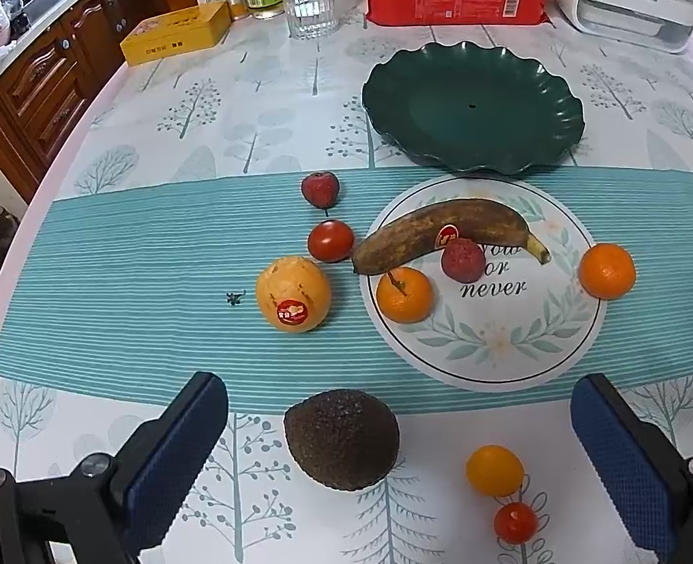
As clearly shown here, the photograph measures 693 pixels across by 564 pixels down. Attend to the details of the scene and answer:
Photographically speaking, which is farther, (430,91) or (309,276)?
(430,91)

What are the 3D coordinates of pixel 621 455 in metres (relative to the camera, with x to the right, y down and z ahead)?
(0.061, 0.041, 0.075)

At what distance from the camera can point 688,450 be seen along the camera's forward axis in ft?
0.71

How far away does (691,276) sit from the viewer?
0.951ft

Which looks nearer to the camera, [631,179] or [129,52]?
[631,179]

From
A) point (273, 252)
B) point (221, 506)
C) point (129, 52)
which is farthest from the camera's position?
point (129, 52)

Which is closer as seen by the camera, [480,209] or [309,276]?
[309,276]

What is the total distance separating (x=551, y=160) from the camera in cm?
34.7

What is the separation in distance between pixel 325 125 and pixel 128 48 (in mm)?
459

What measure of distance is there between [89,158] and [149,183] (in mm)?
147

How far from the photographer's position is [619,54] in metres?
0.49

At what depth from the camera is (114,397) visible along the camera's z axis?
0.30 m

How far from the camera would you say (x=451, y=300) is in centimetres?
31.2

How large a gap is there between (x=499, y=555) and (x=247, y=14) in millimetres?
831

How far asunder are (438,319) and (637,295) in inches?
6.91

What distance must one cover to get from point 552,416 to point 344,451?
14.8cm

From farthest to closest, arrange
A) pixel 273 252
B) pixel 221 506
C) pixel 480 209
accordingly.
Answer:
pixel 273 252 → pixel 480 209 → pixel 221 506

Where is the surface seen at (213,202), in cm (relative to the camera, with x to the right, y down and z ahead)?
(-13.2, -7.6, 39.5)

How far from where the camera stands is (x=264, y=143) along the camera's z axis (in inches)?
16.99

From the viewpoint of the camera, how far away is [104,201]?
1.382ft

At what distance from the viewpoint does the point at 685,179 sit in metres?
0.35

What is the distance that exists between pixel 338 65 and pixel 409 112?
5.97 inches

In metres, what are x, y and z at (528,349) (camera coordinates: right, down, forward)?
(0.131, 0.051, 0.284)
